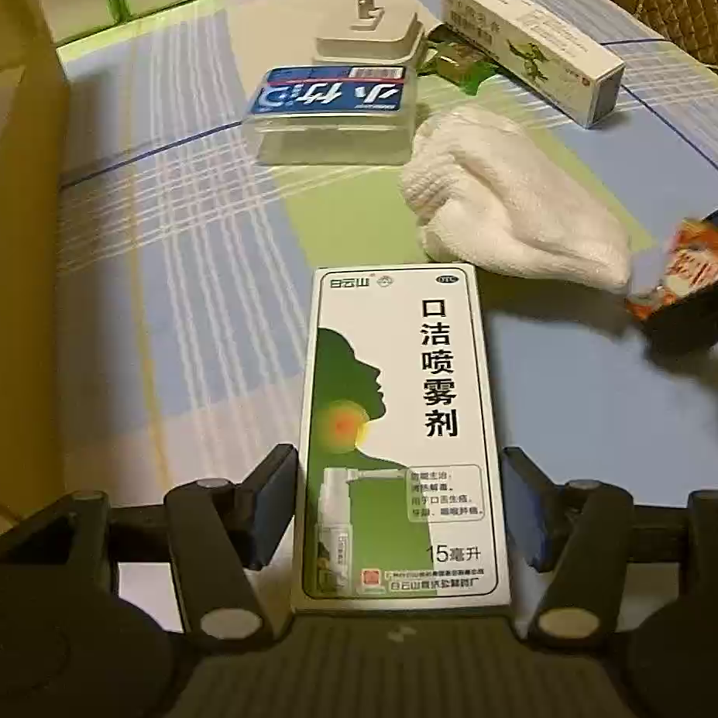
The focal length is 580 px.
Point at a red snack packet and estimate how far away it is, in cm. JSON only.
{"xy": [706, 254], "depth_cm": 20.9}
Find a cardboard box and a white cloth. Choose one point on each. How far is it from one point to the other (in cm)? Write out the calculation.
Cardboard box: pixel (400, 523), depth ≈ 13.6 cm
White cloth: pixel (491, 202), depth ≈ 19.3 cm
Gap in the image plane ≈ 9.5 cm
Depth gap = 19.3 - 13.6 = 5.7 cm
Distance = √(gap in the image plane² + depth gap²) = √(9.5² + 5.7²) = 11.1 cm
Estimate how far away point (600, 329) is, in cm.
21.8
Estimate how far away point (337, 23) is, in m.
0.32
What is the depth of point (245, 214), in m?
0.27
